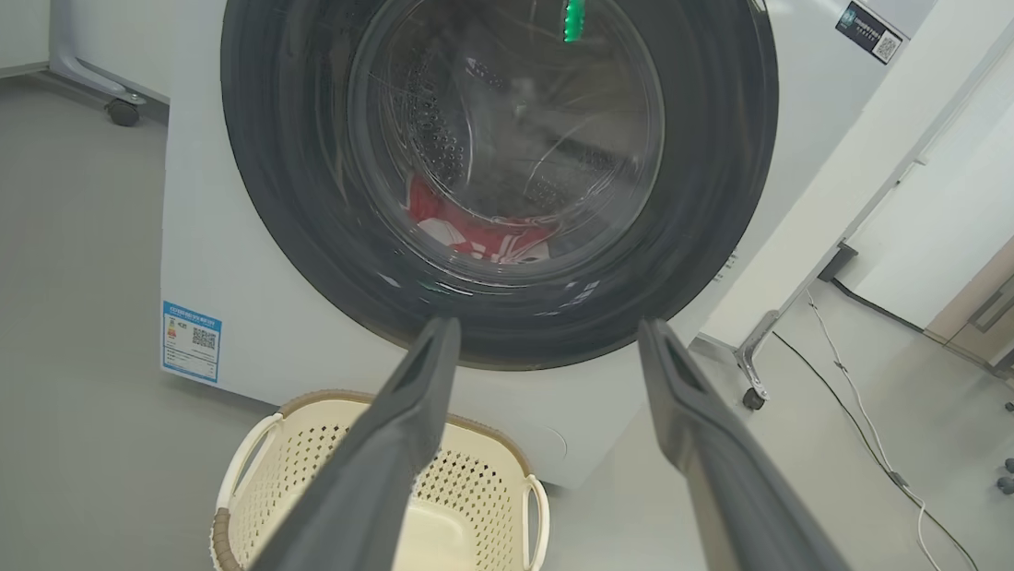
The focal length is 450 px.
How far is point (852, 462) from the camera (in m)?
1.217
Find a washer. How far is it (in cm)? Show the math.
Location: (488, 112)
Endpoints: (163, 209), (788, 209)
Apparent size = 788 - 163 = 625 px
Real size ≈ 62.7 cm
Depth = focal length * real size / apparent size = 450 * 62.7 / 625 = 45.1 cm
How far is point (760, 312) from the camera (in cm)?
123.7
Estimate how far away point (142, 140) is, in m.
0.944
